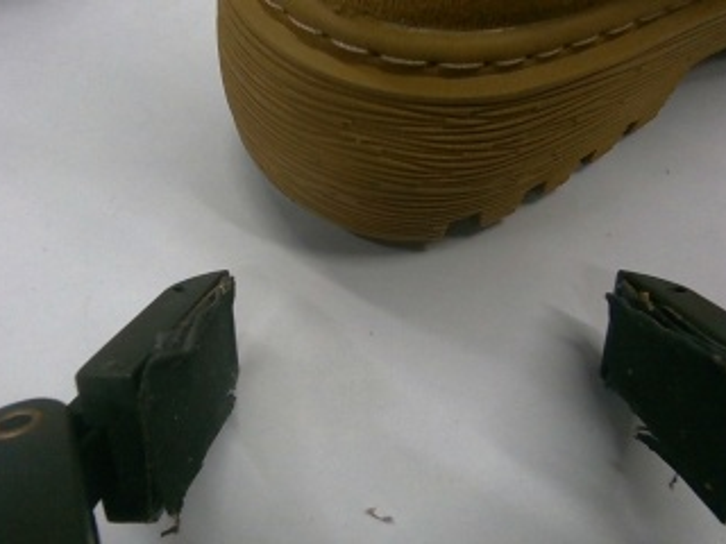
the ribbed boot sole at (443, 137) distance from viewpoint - 0.085 m
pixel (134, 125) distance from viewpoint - 0.140 m
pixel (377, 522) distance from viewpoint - 0.089 m
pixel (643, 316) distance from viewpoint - 0.075 m
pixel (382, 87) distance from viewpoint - 0.080 m
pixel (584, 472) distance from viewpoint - 0.092 m
